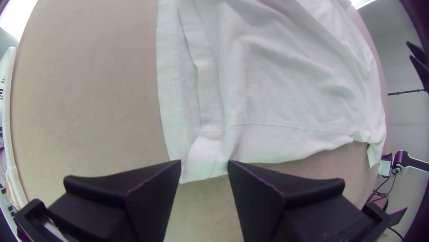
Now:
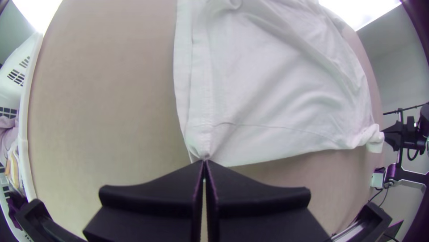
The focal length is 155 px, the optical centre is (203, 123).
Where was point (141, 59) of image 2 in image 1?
[112, 58]
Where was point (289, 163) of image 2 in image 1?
[302, 168]
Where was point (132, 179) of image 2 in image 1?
hidden
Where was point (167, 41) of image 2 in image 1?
[143, 31]
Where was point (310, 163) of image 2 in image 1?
[323, 163]
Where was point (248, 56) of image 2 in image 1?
[250, 40]
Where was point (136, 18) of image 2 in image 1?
[105, 8]
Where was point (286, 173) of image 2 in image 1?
hidden
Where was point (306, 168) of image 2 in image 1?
[319, 170]
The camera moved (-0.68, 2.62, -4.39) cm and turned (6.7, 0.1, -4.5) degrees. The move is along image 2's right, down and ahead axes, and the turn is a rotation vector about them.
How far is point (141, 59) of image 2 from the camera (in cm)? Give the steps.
Match in image 1: (112, 58)
Lens distortion: too large to triangulate
Depth ~ 17.8 cm
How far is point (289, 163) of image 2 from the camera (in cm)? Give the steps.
Match in image 1: (302, 168)
Lens distortion: too large to triangulate
Depth ~ 19.6 cm
